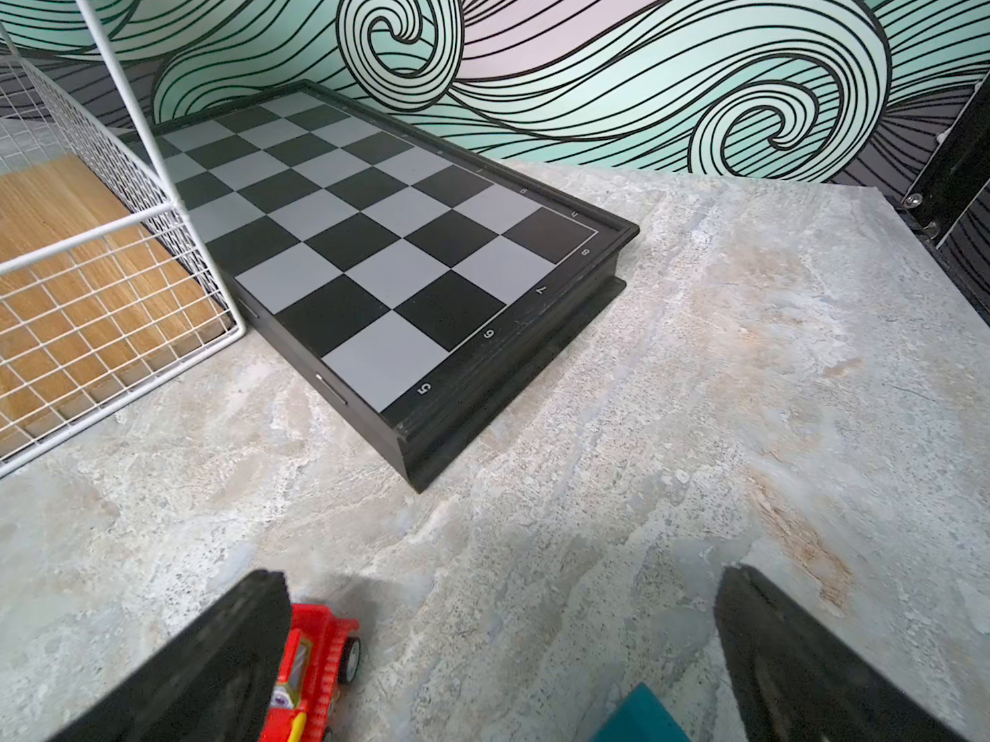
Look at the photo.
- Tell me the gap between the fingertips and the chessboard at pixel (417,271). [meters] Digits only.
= 0.180
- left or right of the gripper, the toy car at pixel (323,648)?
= left
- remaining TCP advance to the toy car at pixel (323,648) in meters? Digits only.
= 0.027
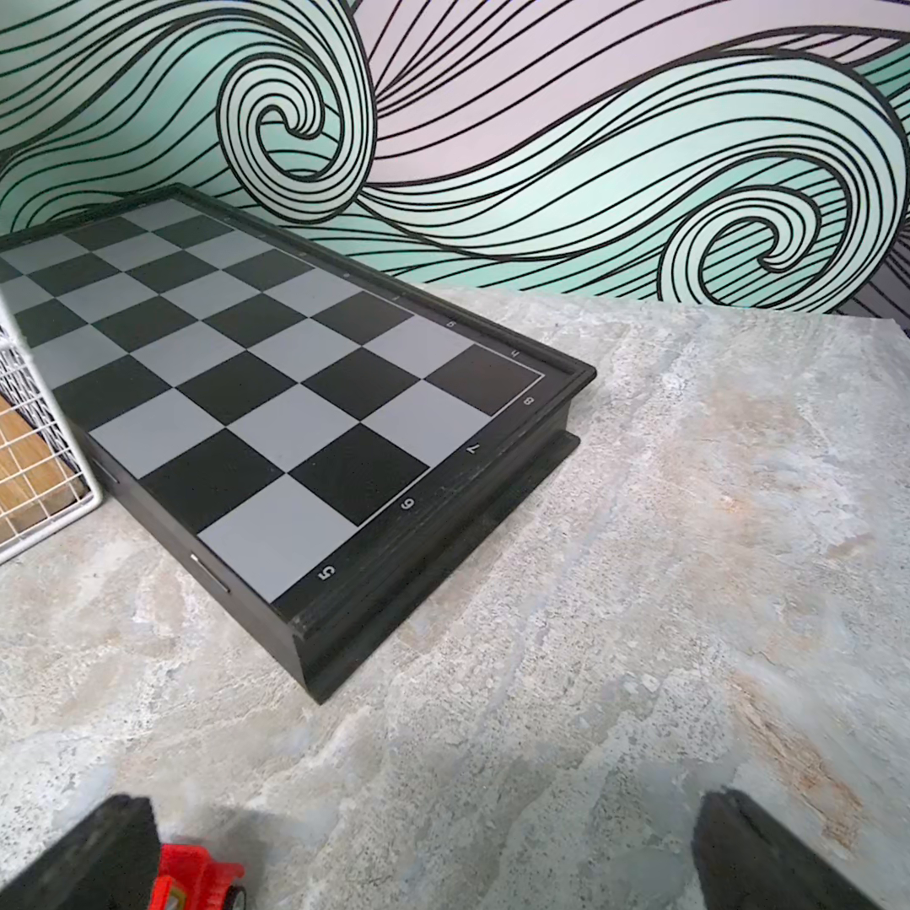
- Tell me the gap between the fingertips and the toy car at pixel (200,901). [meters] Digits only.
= 0.089
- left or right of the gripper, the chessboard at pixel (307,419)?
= left
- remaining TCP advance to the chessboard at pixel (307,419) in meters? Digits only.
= 0.179
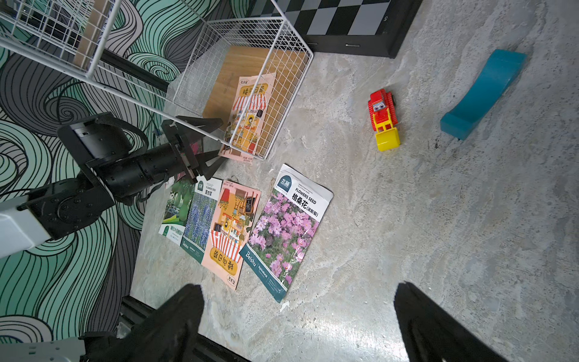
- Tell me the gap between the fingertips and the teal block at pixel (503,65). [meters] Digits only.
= 0.266
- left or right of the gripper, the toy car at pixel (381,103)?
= right
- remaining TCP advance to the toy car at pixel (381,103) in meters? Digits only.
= 0.193
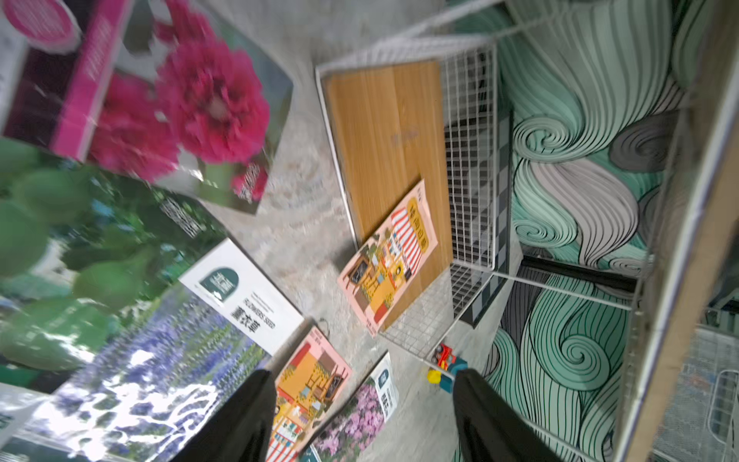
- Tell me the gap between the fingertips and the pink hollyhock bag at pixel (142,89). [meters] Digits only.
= 0.199
